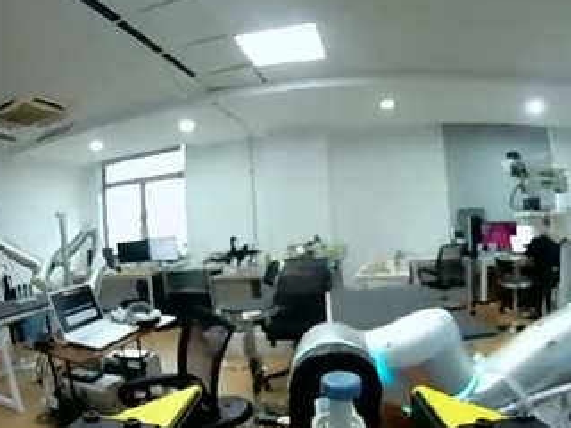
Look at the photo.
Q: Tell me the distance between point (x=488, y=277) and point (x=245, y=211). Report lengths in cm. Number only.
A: 329.1
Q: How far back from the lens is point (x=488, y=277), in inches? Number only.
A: 161.2
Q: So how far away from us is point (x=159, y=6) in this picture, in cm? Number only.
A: 200.3
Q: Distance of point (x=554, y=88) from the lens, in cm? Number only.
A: 304.3
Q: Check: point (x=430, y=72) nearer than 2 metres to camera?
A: no
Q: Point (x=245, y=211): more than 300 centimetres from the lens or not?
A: yes
